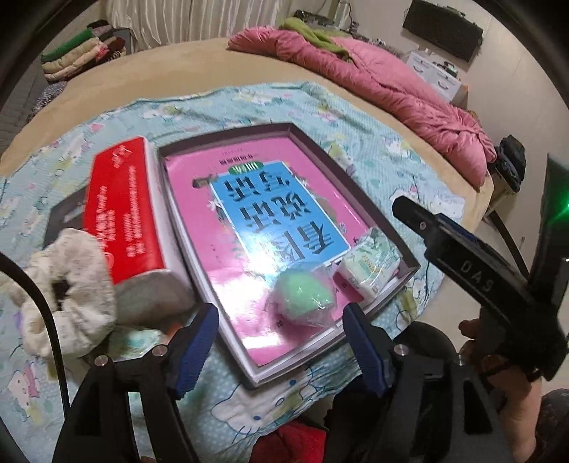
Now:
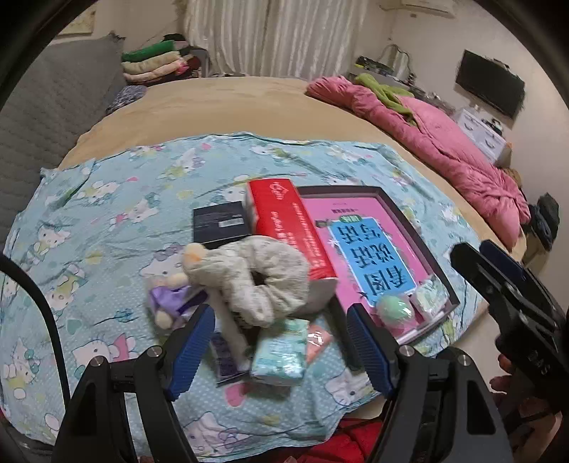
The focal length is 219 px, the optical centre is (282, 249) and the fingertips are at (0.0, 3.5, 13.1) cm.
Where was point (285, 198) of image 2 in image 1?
[124, 164]
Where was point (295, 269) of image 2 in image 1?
[86, 271]
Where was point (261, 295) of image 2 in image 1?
[61, 314]
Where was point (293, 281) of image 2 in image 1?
[87, 290]
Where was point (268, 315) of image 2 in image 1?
[66, 343]
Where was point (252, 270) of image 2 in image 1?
[60, 279]
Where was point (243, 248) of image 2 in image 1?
[53, 251]
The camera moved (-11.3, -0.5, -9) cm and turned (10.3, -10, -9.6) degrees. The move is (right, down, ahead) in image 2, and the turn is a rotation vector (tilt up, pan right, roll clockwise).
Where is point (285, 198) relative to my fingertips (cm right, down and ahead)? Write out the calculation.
In image 1: (124, 164)
Lens distortion: too large to triangulate
Depth by eye ≈ 28.5 cm
Right of the camera = (x - centre x) * depth / focal length = (285 - 282) * 28.5 / 219 = 0.4 cm
Down from the camera = (y - centre y) * depth / focal length = (198 - 249) * 28.5 / 219 = -6.6 cm
From the fingertips = (right, down, depth) - fingertips = (0.4, -6.6, 28.5) - (0.0, 3.5, 13.1) = (0.4, -10.1, 15.4) cm
Between the fingers? no
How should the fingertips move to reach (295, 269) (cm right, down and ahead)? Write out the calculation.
In image 1: (86, 271)
Lens distortion: too large to triangulate
Depth by eye ≈ 19.8 cm
Right of the camera = (x - centre x) * depth / focal length = (295 - 282) * 19.8 / 219 = 1.2 cm
Down from the camera = (y - centre y) * depth / focal length = (269 - 249) * 19.8 / 219 = 1.8 cm
From the fingertips = (right, down, depth) - fingertips = (1.2, 1.8, 19.8) - (0.0, 3.5, 13.1) = (1.2, -1.7, 6.7) cm
Between the fingers? no
